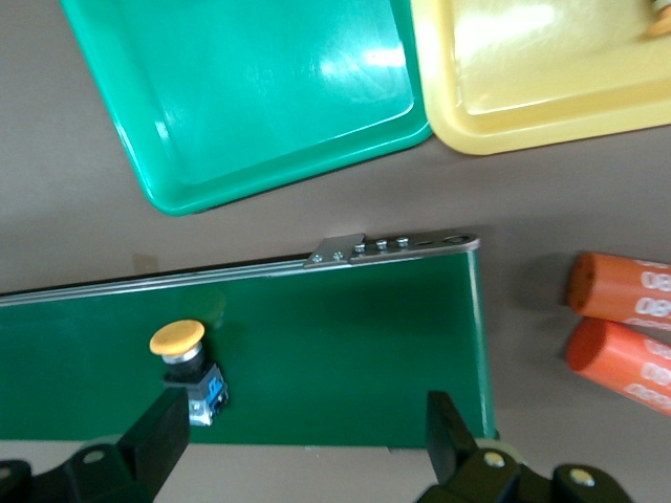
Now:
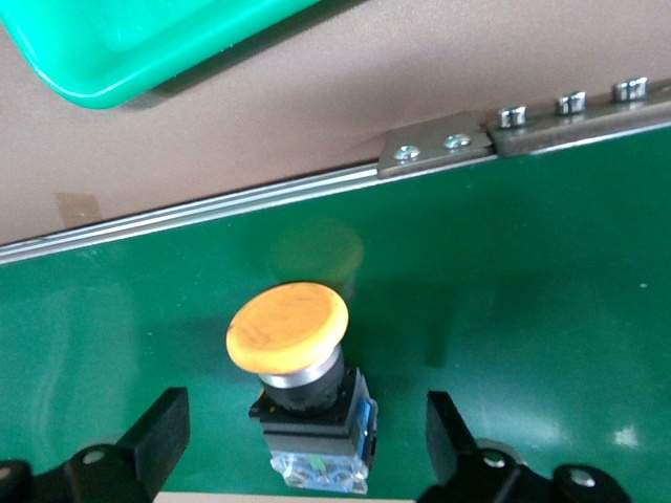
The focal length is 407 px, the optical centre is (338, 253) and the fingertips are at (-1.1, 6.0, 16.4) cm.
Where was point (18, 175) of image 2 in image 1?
[113, 241]
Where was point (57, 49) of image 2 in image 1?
[157, 183]
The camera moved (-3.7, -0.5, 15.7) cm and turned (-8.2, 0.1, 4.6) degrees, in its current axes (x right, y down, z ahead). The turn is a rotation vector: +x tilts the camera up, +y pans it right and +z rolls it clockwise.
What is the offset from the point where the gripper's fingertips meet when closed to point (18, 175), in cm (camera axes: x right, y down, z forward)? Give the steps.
In image 1: (113, 241)
Lens distortion: small
Corrected for the turn = (113, 241) rotated by (8.2, -0.1, -4.6) degrees = (107, 201)
Disparity in x = 107 - 18 = 89 px
Pixels from centre = 107 - 338 = -231 px
Depth = (focal length × move right - pixels from centre × move ahead) / disparity = (407 × (-3.7) - (-231) × 15.7) / 89 = (-1505.9 - (-3626.7)) / 89 = 2120.8 / 89 = 23.8 cm
Right of the camera ≈ -19.0 cm
Down from the camera ≈ -4.6 cm
Offset = (right, down, depth) - fingertips = (-19.0, -4.6, 23.8) - (-1.1, 6.0, 16.4) = (-17.9, -10.6, 7.4) cm
Between the fingers? no
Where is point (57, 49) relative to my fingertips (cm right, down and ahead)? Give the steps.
In image 1: (157, 183)
Lens distortion: small
Corrected for the turn = (157, 183) rotated by (8.2, -0.1, -4.6) degrees = (143, 137)
Disparity in y = 137 - 49 = 88 px
Pixels from centre = 137 - 253 = -116 px
Depth = (focal length × move down - pixels from centre × move ahead) / disparity = (407 × (-0.5) - (-116) × 15.7) / 88 = (-203.5 - (-1821.2)) / 88 = 1617.7 / 88 = 18.4 cm
Right of the camera ≈ -12.9 cm
Down from the camera ≈ -9.3 cm
Offset = (right, down, depth) - fingertips = (-12.9, -9.3, 18.4) - (-1.1, 6.0, 16.4) = (-11.8, -15.3, 2.0) cm
Between the fingers? no
